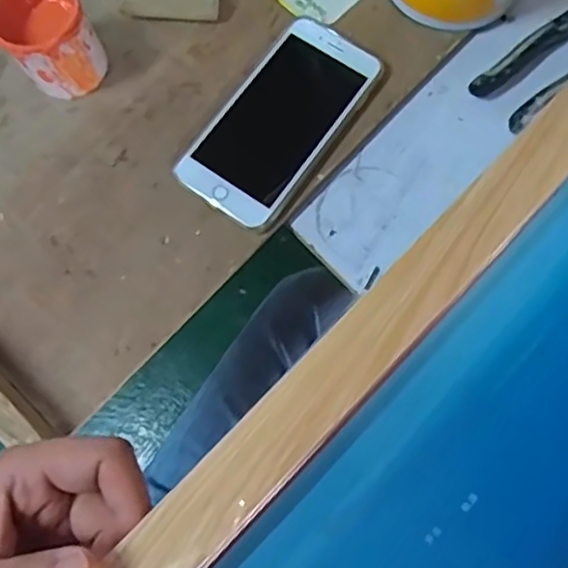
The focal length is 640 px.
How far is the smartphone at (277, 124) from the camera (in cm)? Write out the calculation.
Edge pixels: (341, 35), (213, 207)
Physical size across the view: about 15.2 cm
Size in the image = sqrt((341 - 213)^2 + (207 - 35)^2) = 214 px
Distance from the camera = focal length * physical size / size in the image = 640 * 15.2 / 214 = 45.5 cm
